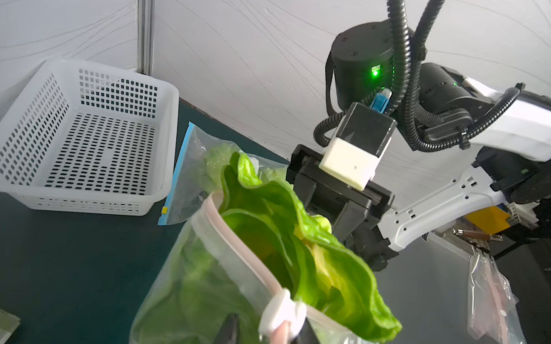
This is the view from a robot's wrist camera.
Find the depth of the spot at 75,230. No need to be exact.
43 cm
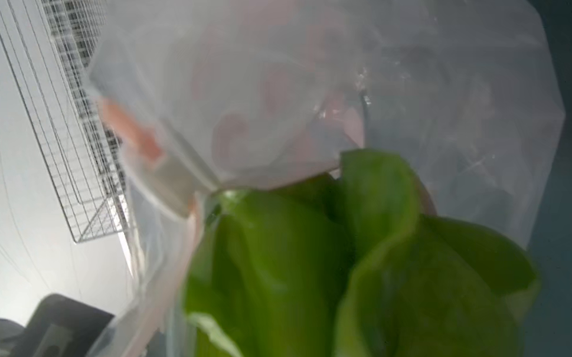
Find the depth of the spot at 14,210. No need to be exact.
67 cm
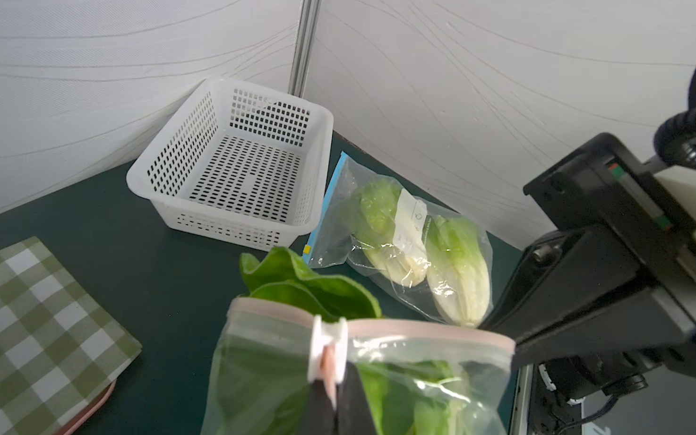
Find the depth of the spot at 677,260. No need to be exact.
13 cm
